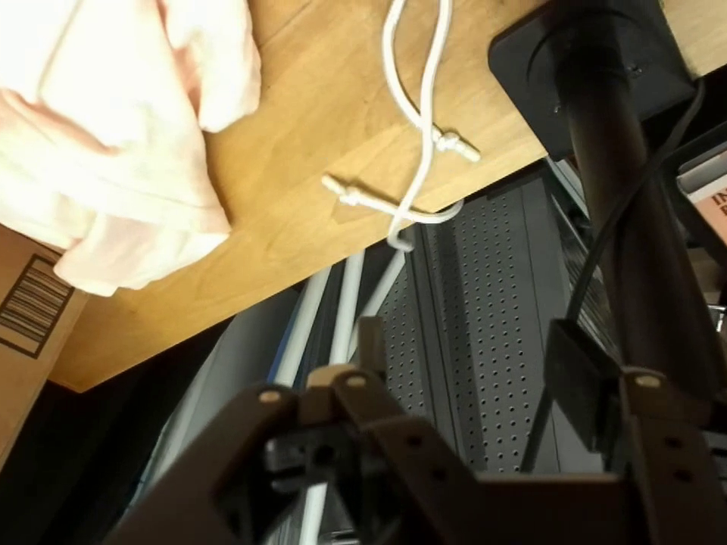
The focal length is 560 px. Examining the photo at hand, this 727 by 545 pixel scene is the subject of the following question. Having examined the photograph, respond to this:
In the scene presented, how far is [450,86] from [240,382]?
1.11 meters

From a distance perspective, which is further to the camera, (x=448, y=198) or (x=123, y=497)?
(x=123, y=497)

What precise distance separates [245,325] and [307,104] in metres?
1.11

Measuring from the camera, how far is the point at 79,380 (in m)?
0.61

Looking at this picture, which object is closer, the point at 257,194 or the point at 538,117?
the point at 538,117

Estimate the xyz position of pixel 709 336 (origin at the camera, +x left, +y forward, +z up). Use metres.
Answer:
(-0.103, 0.166, -0.019)

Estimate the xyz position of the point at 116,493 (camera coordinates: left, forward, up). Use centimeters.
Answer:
(33.3, 75.0, -29.8)

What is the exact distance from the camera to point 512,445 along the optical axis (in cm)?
88.5

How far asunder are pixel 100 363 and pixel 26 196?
1.094 ft

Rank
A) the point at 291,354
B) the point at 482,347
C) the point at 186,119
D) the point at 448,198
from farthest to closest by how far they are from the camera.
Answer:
the point at 482,347 → the point at 291,354 → the point at 448,198 → the point at 186,119

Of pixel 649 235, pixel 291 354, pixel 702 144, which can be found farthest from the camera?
pixel 291 354

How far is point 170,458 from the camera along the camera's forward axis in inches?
37.37

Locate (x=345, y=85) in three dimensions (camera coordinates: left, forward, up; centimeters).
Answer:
(1.0, 30.9, 10.4)

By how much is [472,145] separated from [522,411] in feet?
2.25

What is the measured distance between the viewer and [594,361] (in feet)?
0.45

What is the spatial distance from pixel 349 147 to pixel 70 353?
39.9 cm

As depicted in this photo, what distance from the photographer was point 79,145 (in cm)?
27.5

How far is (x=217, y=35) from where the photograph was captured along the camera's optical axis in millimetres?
261

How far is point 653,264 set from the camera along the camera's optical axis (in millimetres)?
182

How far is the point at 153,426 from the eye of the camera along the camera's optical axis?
2.631 feet

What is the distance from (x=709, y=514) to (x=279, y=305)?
4.721 ft

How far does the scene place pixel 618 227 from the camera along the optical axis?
0.646ft

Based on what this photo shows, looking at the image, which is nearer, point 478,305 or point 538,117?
point 538,117
